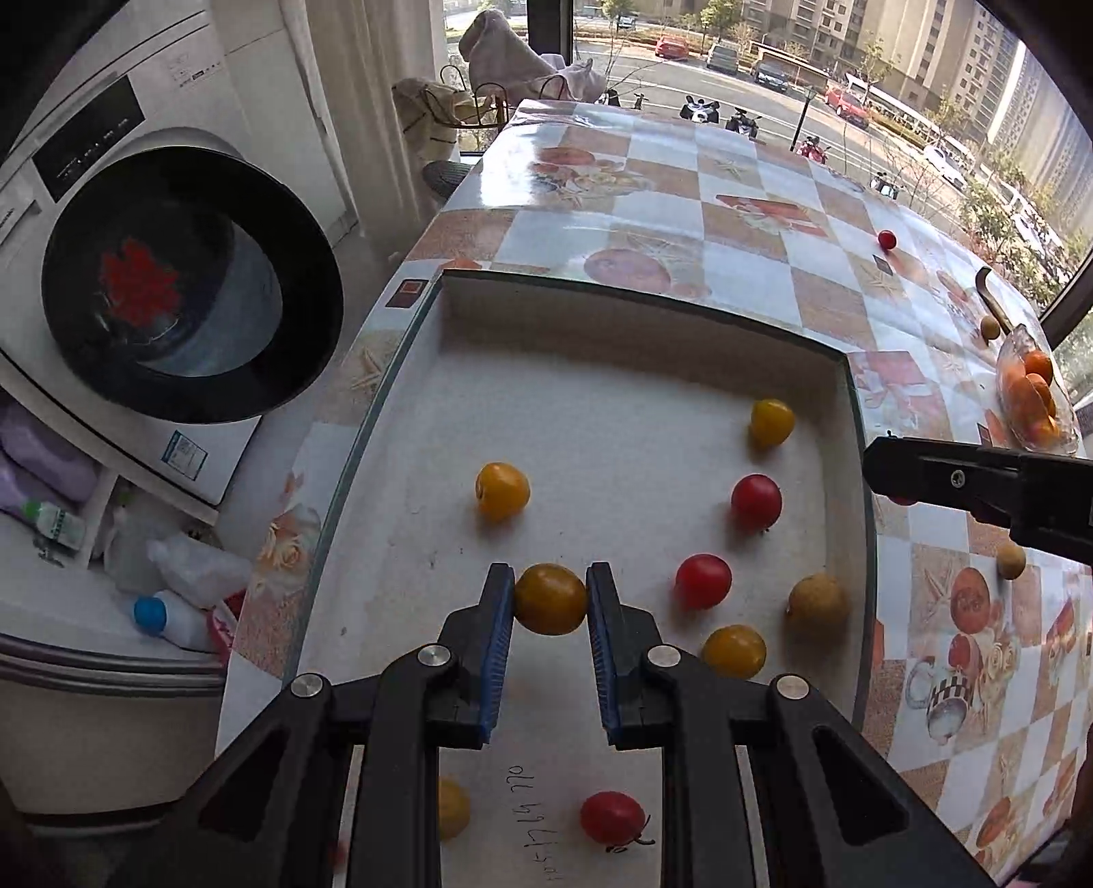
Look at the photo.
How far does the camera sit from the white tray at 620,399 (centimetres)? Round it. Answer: 19
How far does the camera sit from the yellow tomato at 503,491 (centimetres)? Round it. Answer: 16
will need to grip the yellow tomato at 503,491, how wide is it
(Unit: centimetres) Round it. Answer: 2
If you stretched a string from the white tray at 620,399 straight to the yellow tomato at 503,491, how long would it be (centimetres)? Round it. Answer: 7
